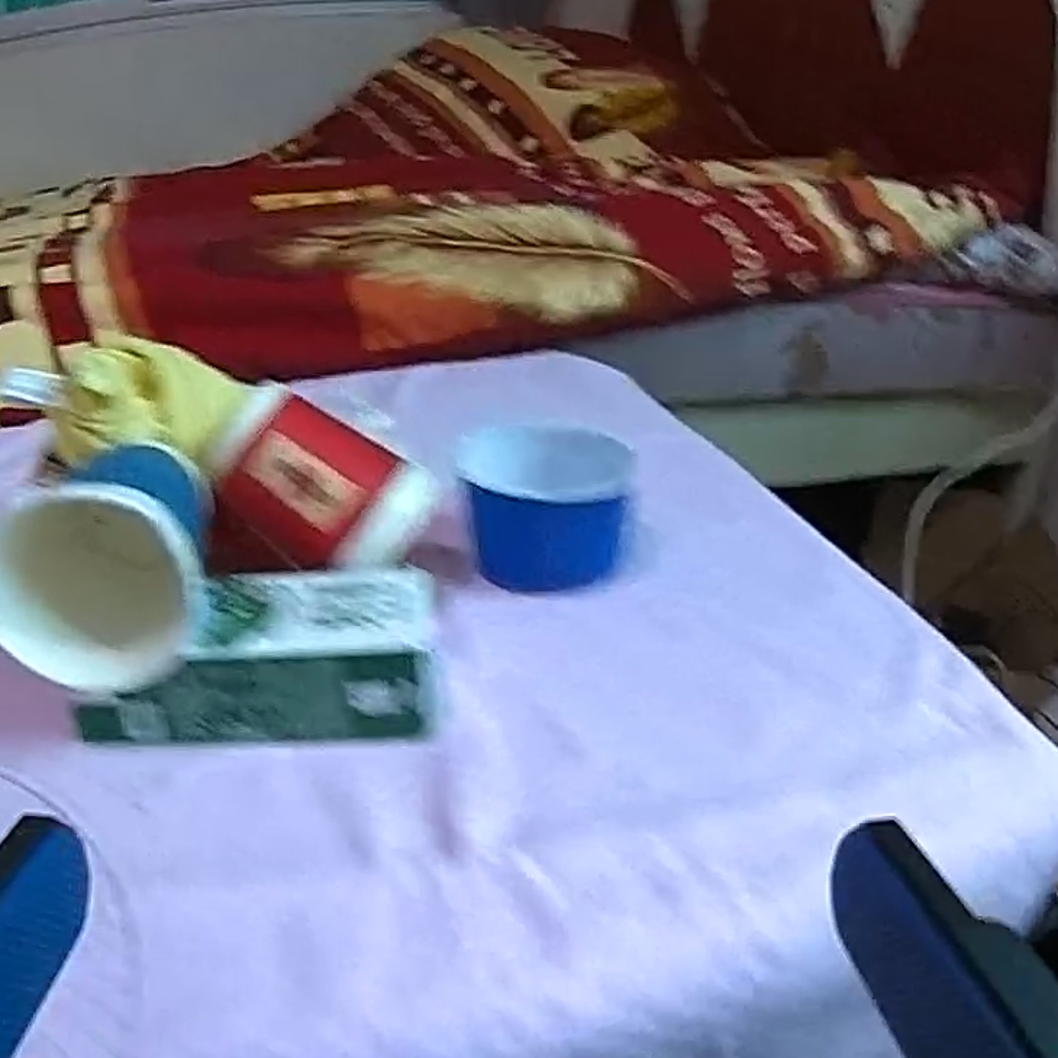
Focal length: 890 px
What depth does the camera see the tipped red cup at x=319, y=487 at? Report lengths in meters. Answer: It's 0.335 m away.
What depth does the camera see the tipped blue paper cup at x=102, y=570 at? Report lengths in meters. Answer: It's 0.266 m away.
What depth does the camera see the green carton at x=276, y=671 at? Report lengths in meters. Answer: It's 0.287 m away.
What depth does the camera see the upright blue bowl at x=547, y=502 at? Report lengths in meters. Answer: It's 0.352 m away.
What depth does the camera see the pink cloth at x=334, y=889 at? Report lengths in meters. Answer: It's 0.244 m away.
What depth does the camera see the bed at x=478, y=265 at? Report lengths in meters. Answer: It's 0.694 m away.
